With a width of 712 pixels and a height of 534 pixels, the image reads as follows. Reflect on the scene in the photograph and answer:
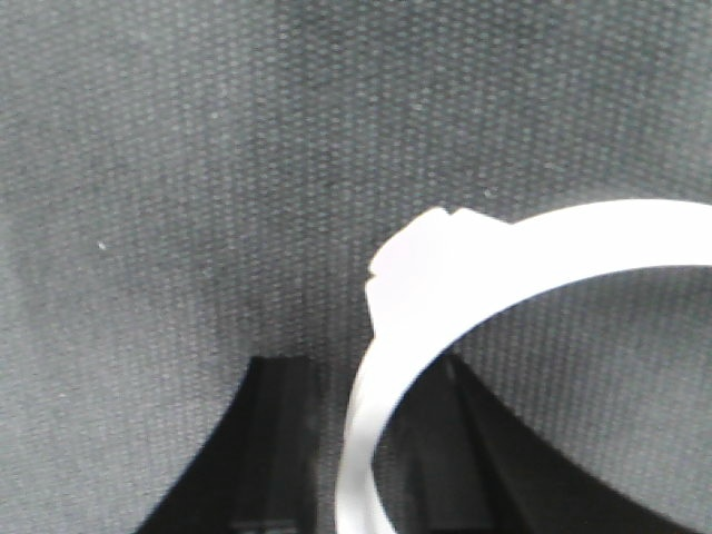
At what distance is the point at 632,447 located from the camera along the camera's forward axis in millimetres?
124

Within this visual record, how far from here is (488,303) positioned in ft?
0.301

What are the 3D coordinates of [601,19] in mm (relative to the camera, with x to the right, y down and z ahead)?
(46, -43, 104)

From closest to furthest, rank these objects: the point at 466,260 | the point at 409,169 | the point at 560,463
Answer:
1. the point at 560,463
2. the point at 466,260
3. the point at 409,169

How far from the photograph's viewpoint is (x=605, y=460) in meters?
0.127

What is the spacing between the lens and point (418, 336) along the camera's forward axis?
0.306 ft

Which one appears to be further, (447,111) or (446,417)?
(447,111)

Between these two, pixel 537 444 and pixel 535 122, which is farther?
pixel 535 122

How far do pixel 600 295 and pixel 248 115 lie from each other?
84 mm

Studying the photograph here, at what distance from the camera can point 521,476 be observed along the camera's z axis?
71 millimetres

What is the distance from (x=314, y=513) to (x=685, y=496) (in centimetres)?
9.3

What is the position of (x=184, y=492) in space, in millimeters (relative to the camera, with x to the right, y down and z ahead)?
(-23, 32, 73)

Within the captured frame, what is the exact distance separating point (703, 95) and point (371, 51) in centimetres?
6.2

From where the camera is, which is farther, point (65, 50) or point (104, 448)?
point (104, 448)

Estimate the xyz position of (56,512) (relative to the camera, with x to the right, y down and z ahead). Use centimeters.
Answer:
(-7.6, 6.7, 14.1)

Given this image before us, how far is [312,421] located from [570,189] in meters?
0.066

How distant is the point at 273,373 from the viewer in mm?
103

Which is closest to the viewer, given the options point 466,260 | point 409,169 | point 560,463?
point 560,463

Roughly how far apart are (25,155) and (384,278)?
2.91 inches

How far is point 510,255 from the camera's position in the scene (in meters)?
0.095

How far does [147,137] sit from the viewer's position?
108 mm

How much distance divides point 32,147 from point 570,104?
105 millimetres

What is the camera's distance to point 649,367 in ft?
0.386
